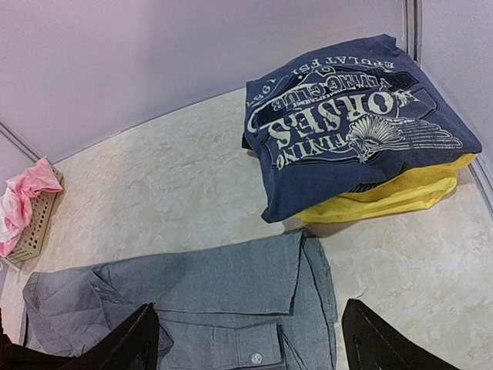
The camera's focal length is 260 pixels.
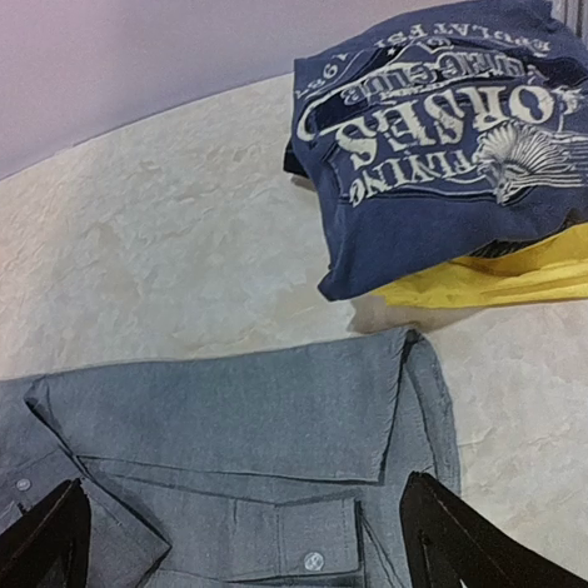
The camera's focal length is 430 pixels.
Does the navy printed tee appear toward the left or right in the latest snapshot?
right

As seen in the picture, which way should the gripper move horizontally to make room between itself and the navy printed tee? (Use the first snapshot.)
left

